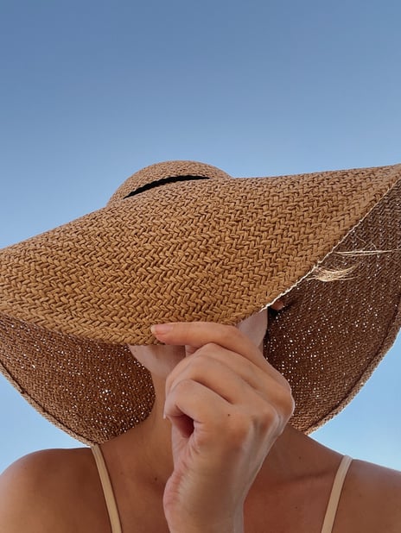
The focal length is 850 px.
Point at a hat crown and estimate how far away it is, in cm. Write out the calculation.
Position in the image: (164, 174)
Endpoints: (110, 198), (223, 171)
Span in the image = √((223 − 110)² + (198 − 171)²) = 116 px
Real span ≈ 14.0 cm
Depth = focal length × real span ÷ span in the image = 850 × 14.0 ÷ 116 = 102.6 cm
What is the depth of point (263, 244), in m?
0.790
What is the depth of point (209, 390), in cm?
70.0
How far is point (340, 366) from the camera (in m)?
1.192
